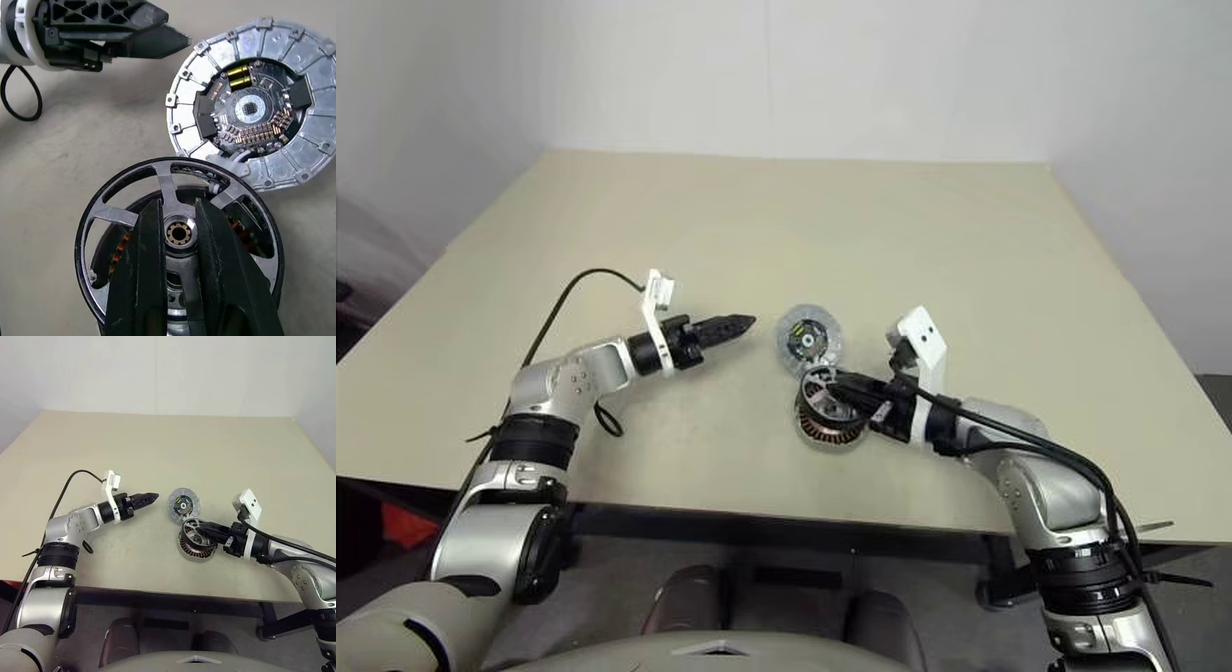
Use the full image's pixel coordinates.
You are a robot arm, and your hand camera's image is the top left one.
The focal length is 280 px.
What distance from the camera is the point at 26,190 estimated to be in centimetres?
22.5

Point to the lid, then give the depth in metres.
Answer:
(261,102), 0.137 metres

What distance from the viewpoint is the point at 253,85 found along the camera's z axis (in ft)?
0.455

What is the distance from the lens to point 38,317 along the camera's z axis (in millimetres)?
165

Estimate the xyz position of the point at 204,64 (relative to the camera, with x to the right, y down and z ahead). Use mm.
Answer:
(18, -53, 143)

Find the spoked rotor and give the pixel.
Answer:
(167, 190)

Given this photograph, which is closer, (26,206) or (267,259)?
(267,259)

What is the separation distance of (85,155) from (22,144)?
78 millimetres

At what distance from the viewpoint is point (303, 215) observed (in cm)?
15.6

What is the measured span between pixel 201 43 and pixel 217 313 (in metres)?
0.127

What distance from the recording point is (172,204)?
0.096 m

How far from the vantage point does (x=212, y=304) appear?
0.065 metres

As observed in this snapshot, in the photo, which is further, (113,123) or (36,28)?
(113,123)

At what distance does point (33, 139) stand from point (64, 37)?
12.4cm

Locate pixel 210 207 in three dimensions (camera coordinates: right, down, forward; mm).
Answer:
(13, 12, 87)

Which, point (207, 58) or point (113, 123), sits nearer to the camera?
point (207, 58)

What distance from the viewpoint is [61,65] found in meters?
0.193

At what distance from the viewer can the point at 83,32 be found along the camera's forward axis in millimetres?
162

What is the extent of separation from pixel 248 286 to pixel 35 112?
28.3cm
